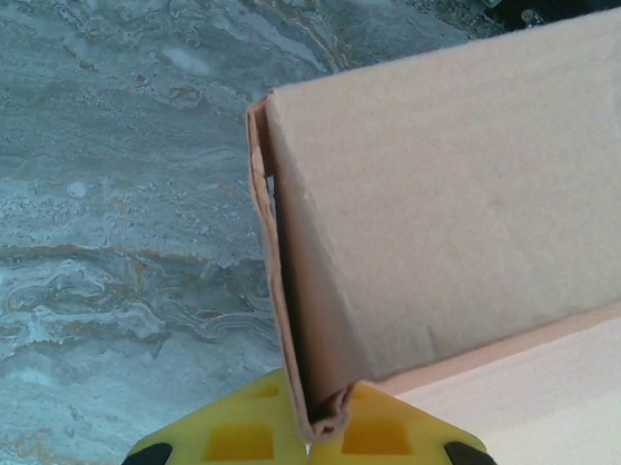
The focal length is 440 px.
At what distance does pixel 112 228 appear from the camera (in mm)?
274

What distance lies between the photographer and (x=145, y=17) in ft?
0.97

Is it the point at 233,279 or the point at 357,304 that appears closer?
the point at 357,304

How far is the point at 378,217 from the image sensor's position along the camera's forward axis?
5.2 centimetres

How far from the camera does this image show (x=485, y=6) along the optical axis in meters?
0.38

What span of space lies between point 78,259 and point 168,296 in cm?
5.9

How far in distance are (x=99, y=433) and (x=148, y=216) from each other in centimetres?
13.6

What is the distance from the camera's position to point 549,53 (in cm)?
6.0

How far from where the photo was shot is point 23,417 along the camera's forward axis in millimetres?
248

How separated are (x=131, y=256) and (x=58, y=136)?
89mm

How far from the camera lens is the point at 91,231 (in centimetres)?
27.0

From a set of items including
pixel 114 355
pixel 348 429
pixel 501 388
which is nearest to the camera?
pixel 348 429

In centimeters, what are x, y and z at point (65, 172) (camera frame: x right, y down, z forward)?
(-15.5, -3.8, 27.0)

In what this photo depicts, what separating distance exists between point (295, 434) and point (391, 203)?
38mm

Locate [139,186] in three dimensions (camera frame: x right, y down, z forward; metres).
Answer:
(-0.112, -0.030, 0.282)

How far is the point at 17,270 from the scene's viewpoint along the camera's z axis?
25.6 centimetres

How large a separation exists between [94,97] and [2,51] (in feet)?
0.20

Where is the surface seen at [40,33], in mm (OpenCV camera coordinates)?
(-174, -128, 275)

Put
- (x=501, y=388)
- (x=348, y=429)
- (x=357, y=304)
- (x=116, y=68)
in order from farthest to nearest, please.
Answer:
1. (x=116, y=68)
2. (x=501, y=388)
3. (x=348, y=429)
4. (x=357, y=304)

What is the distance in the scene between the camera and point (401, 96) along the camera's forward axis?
0.06 meters

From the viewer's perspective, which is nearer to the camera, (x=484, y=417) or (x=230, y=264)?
(x=484, y=417)

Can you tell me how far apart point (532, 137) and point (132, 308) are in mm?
265

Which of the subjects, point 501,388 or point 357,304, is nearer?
point 357,304
